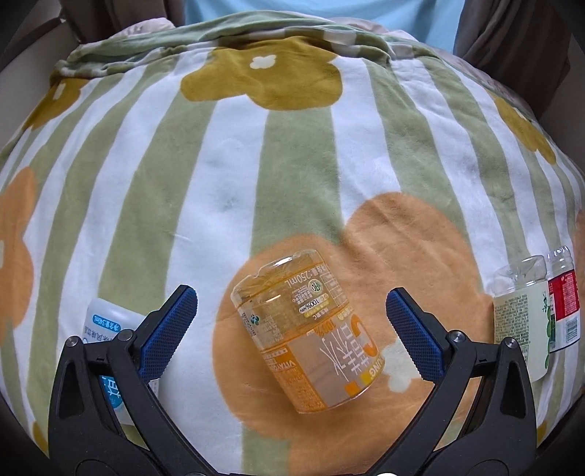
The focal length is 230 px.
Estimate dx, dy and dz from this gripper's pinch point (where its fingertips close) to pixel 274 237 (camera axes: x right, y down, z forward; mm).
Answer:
(-14, -25, 44)

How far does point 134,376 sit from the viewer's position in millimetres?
44

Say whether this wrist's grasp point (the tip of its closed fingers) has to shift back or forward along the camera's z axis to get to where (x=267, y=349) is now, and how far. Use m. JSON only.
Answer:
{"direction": "back", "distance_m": 0.031}

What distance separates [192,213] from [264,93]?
0.178 meters

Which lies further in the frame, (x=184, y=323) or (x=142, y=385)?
(x=184, y=323)

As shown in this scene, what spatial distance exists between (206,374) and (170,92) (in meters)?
0.342

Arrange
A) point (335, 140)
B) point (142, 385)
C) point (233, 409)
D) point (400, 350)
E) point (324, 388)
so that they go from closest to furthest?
point (142, 385) < point (324, 388) < point (233, 409) < point (400, 350) < point (335, 140)

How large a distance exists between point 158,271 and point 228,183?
0.099 metres

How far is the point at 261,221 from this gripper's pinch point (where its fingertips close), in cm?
6.6

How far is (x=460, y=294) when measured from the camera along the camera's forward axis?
150mm

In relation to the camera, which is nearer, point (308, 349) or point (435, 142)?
point (308, 349)

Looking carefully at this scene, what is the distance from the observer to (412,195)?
19.8 cm

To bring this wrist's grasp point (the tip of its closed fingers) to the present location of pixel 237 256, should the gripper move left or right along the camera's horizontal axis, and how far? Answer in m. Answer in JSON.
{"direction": "left", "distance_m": 0.042}

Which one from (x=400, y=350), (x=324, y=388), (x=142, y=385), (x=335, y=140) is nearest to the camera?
(x=142, y=385)

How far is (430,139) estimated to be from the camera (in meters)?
0.232

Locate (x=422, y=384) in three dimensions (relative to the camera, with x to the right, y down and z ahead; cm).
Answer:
(10.1, 12.4, 12.0)

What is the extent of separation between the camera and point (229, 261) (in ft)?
0.539

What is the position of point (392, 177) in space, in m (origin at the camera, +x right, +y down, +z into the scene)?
(0.099, -0.047, 0.207)

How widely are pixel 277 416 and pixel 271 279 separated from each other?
0.347 ft

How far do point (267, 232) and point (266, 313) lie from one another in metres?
0.083

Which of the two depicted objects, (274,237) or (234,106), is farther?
(234,106)

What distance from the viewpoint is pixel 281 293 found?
0.101 m

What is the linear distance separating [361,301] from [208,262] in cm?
11.9

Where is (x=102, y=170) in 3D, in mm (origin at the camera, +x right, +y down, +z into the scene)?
(-229, -65, 193)

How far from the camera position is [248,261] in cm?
16.5

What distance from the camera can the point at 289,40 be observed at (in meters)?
0.296

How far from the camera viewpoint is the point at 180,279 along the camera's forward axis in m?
0.155
